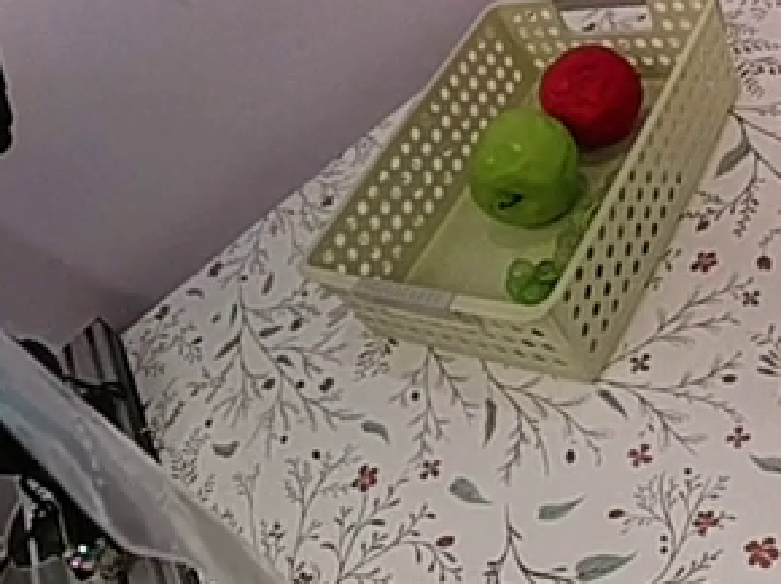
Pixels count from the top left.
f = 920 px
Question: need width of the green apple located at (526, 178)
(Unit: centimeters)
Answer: Somewhere near 7.2 cm.

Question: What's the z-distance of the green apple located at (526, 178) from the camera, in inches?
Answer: Somewhere near 22.9 in.

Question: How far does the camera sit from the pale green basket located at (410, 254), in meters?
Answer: Close to 0.674 m.

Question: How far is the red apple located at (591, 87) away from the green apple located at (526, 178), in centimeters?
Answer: The distance is about 8.7 cm.

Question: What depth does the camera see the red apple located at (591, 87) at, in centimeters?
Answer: I'd estimate 60.1 cm.

